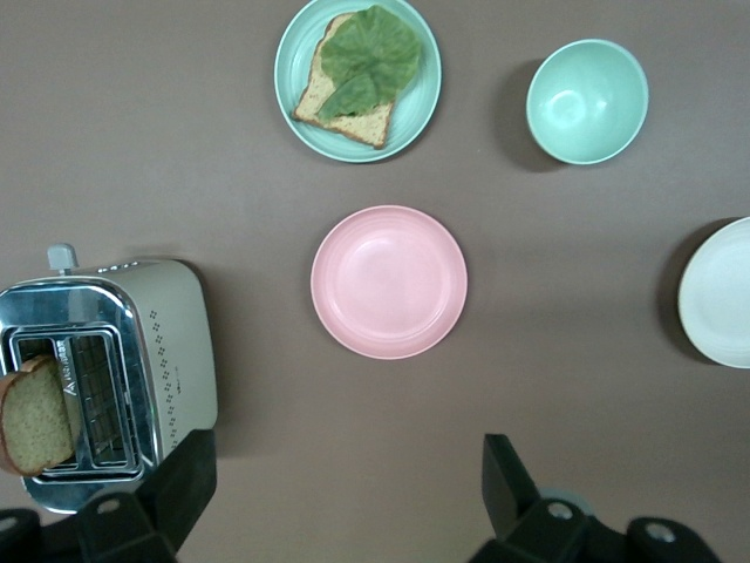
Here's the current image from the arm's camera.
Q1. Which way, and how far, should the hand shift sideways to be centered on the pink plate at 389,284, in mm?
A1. Right 24 millimetres

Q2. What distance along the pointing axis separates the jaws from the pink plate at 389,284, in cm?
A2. 44.3 centimetres

